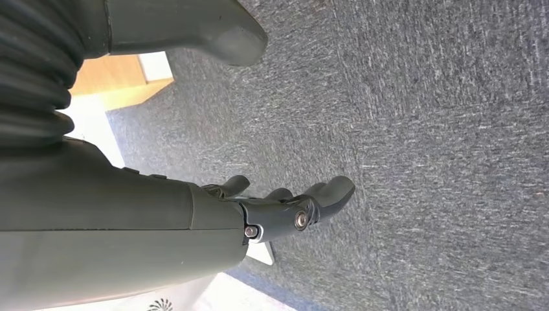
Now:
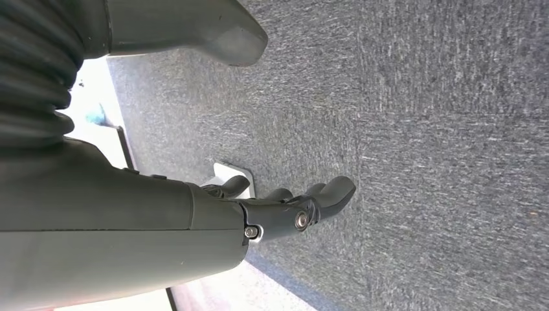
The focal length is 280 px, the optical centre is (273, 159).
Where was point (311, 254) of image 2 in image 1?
[329, 275]
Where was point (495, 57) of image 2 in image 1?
[467, 51]
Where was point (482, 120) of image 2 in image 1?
[469, 111]
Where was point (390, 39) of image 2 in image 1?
[368, 51]
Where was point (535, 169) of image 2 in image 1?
[530, 149]
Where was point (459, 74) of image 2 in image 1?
[438, 71]
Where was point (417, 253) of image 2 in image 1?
[434, 254]
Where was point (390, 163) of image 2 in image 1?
[390, 168]
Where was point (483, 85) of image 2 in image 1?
[462, 78]
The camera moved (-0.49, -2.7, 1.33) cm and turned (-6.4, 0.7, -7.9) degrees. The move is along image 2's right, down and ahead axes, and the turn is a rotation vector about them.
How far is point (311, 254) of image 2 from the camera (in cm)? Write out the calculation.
In image 1: (329, 275)
Lens distortion: small
Corrected for the turn = (329, 275) rotated by (6.4, -0.7, 7.9) degrees = (310, 246)
Disparity in y = 246 − 254 = -8 px, too small to triangulate
Estimated depth ≈ 101.2 cm
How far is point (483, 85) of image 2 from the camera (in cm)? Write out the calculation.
In image 1: (462, 78)
Lens distortion: small
Corrected for the turn = (462, 78) rotated by (6.4, -0.7, 7.9) degrees = (475, 72)
Disparity in y = 72 − 85 = -13 px
Pixels from centre = 72 − 159 = -87 px
Depth = (focal length × move down − pixels from centre × move ahead) / disparity = (280 × (-2.7) − (-87) × 1.33) / (-13) = (-756 − (-115.71)) / (-13) = -640.29 / (-13) = 49.3 cm
